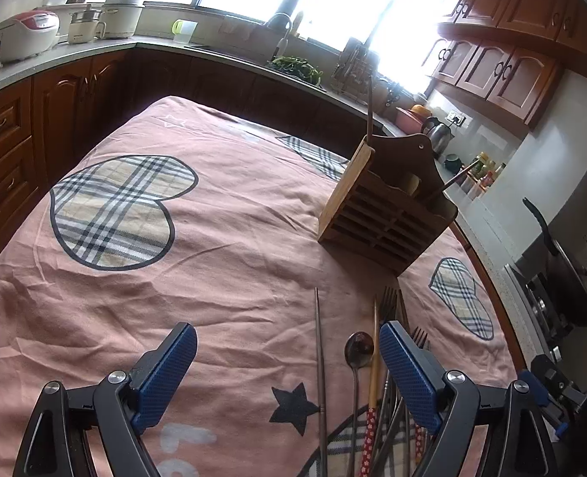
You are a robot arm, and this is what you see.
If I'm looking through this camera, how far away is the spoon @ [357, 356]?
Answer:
0.231 m
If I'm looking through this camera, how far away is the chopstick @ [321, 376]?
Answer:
0.202 m
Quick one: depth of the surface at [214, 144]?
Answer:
0.408 m
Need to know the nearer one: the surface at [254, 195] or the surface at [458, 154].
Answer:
the surface at [254, 195]
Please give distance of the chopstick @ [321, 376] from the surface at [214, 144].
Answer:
0.381 m
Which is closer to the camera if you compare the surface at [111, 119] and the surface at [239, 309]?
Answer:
the surface at [239, 309]
